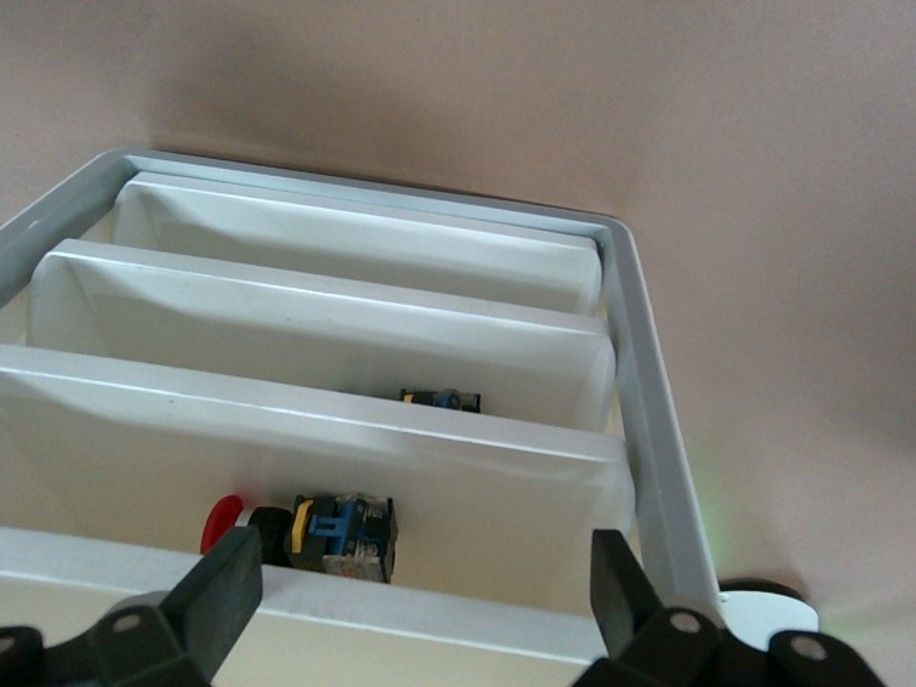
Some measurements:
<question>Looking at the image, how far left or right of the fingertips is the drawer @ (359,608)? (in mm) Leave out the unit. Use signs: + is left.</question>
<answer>18</answer>
